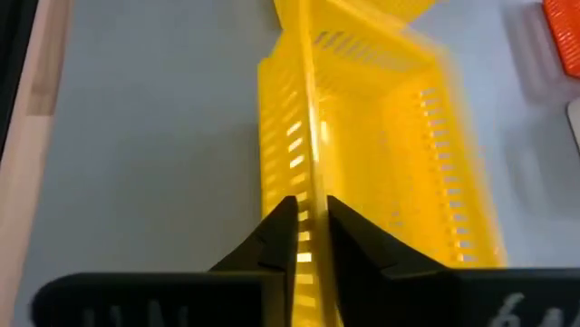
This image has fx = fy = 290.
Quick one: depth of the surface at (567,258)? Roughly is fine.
25 cm
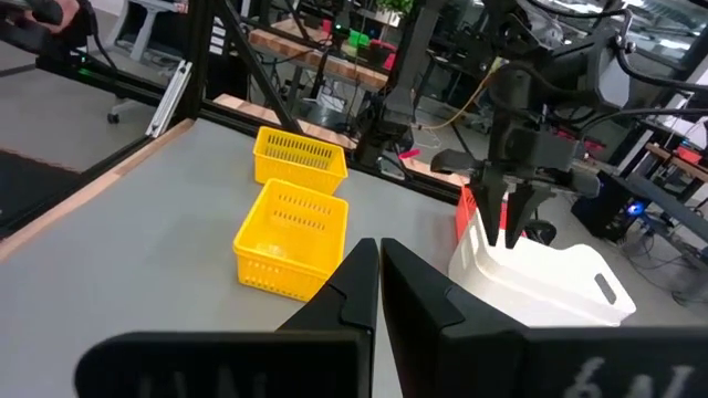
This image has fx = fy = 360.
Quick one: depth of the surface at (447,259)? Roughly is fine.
57 cm
